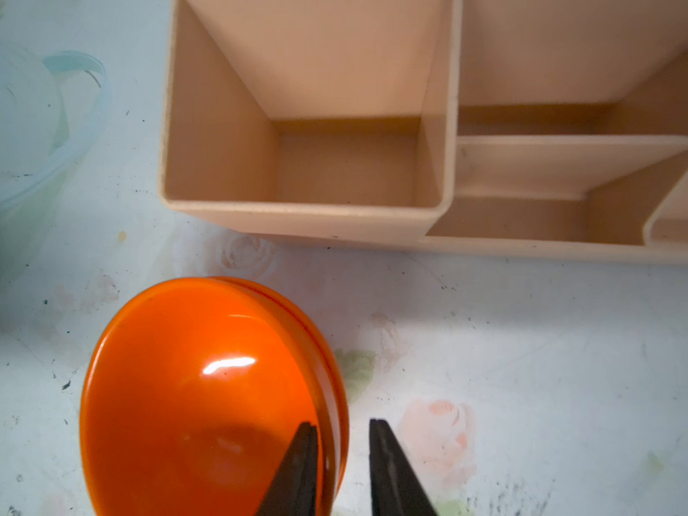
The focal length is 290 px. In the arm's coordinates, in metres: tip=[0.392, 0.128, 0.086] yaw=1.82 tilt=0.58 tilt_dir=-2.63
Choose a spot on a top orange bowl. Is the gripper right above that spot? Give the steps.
Top orange bowl: pixel (195, 403)
Going straight down, the gripper lands at: (333, 429)
Offset right in the image: about -0.067 m
Offset up in the image: about -0.005 m, ignoring height (the point only appears above the landing spot because of the viewpoint)
Image right, in the arm's axes = (cos(yaw), sin(yaw)) = (cos(1.82), sin(1.82)) = (-0.247, 0.969)
Image up, in the arm's axes = (-sin(yaw), cos(yaw)) = (-0.969, -0.247)
Move = offset right * image right + offset up * image up = -0.067 * (-0.247, 0.969) + (-0.005) * (-0.969, -0.247) = (0.021, -0.064) m
Goal = tip + move = (0.392, 0.128) + (0.021, -0.064) = (0.413, 0.064) m
Length of the move = sqrt(0.021^2 + (-0.064)^2) = 0.067 m
Lined up (within 0.02 m)? 0.067 >= 0.02, so no
